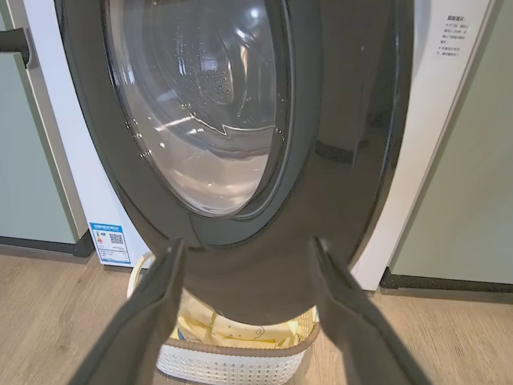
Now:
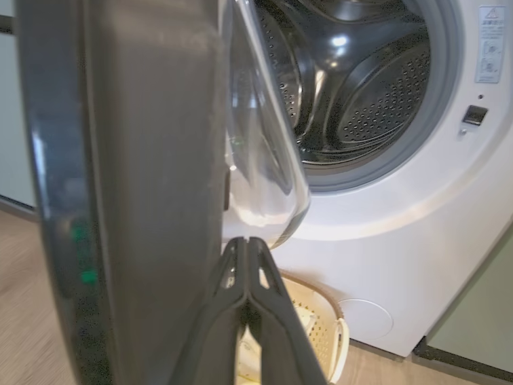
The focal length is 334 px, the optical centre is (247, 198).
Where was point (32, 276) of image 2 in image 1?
out of view
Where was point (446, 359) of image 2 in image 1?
[408, 284]
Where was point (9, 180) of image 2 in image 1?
out of view
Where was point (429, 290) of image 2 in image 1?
[383, 223]
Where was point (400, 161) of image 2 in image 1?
hidden
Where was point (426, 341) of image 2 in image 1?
[389, 271]
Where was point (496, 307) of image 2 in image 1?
[441, 224]
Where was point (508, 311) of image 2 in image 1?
[452, 225]
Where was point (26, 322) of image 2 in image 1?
[0, 351]
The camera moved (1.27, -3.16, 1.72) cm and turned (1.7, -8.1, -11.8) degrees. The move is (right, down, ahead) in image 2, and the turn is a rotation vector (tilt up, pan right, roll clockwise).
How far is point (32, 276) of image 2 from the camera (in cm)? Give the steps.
Same point in image 1: out of view, so can't triangulate
Depth ≈ 73.2 cm
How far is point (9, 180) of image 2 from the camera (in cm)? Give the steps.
Same point in image 1: out of view, so can't triangulate
Depth ≈ 76.4 cm
